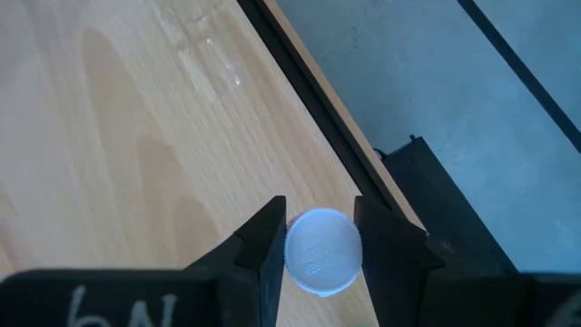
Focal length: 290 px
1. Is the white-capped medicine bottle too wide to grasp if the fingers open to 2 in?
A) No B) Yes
A)
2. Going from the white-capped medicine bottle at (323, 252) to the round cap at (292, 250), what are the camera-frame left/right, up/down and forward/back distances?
left 0.4 in, up 0.0 in and back 0.0 in
